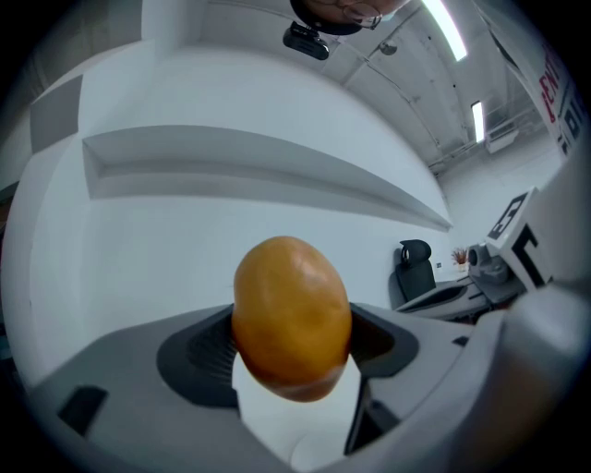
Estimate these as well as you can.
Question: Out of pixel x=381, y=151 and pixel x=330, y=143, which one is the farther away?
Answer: Pixel x=381, y=151

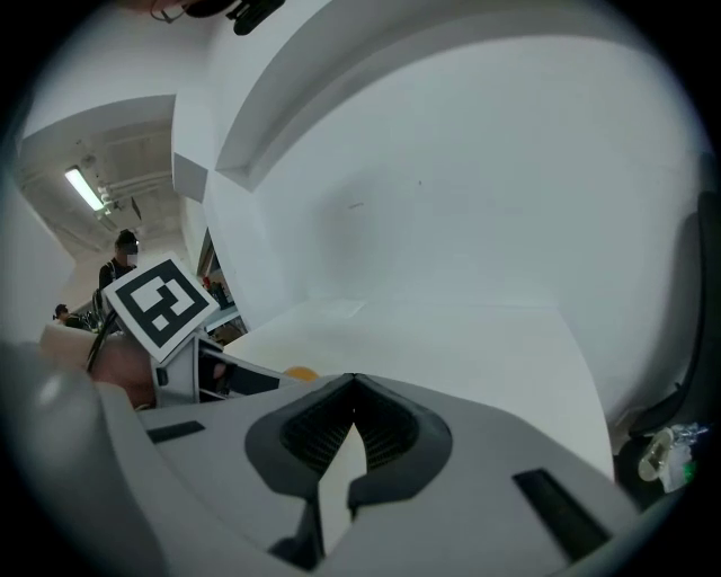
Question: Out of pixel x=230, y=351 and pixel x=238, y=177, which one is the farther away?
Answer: Pixel x=238, y=177

